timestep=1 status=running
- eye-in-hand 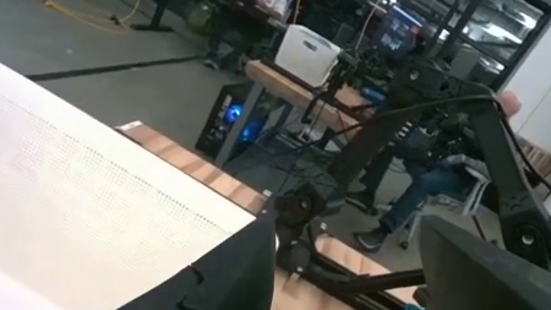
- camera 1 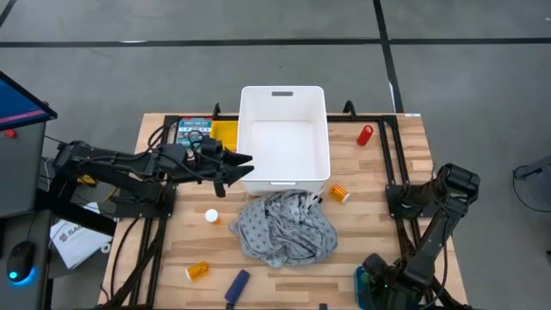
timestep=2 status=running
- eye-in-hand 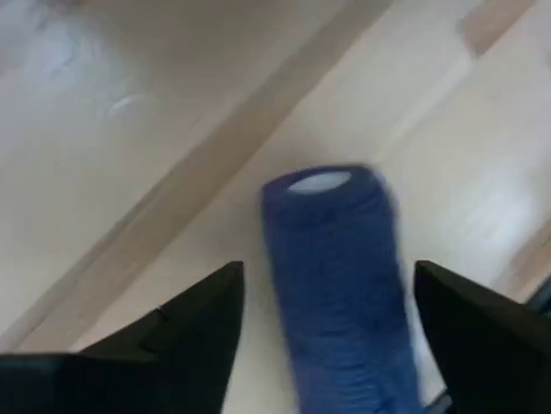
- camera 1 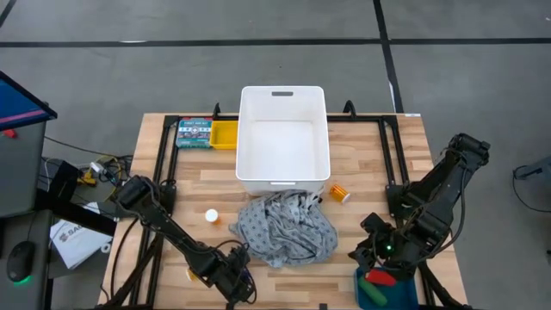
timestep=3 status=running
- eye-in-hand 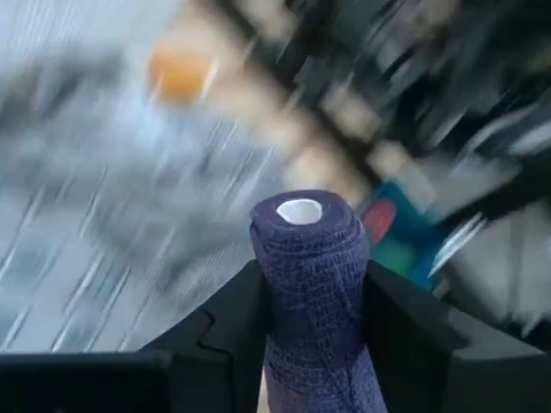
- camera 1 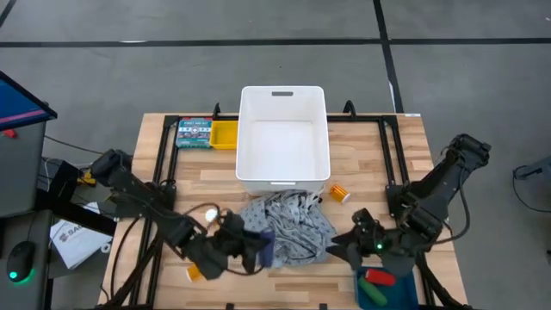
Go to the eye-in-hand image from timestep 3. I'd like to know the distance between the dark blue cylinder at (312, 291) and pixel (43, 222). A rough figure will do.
Around 0.3 m.

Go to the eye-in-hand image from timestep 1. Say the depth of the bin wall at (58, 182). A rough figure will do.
Around 0.4 m.

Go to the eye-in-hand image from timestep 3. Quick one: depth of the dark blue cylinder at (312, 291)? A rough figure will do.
Around 0.1 m.

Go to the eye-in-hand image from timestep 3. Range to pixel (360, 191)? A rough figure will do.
Around 0.6 m.

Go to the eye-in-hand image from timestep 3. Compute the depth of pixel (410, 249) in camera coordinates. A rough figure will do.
Around 0.6 m.

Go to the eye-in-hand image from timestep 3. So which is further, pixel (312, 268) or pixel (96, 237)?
Pixel (96, 237).

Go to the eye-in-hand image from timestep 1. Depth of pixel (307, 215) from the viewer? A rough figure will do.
Around 0.7 m.

